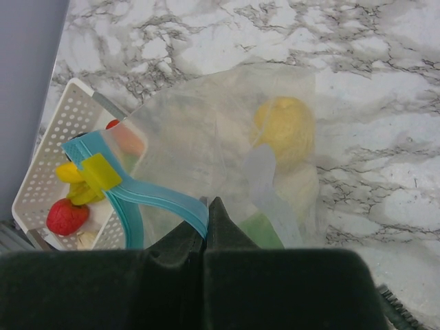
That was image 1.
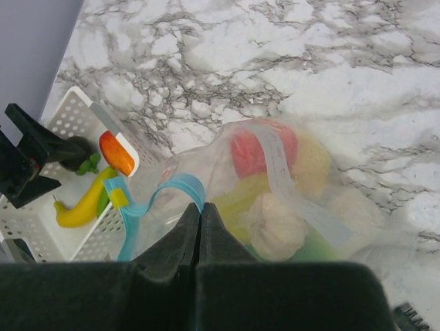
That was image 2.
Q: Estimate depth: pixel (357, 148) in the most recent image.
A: roughly 36.6 cm
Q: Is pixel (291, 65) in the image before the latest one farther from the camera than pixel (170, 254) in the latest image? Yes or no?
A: yes
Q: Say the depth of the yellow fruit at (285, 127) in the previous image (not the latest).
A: roughly 37.6 cm
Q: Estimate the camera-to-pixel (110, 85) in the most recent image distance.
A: roughly 57.0 cm
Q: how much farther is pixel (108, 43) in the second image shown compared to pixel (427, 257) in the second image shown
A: roughly 27.2 cm
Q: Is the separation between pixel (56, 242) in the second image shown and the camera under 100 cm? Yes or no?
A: yes
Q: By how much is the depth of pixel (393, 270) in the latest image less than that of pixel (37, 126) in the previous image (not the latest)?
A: 32.4 cm
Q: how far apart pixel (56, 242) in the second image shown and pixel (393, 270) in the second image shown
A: roughly 55.3 cm
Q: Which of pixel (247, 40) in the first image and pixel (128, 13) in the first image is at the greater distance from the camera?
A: pixel (128, 13) in the first image
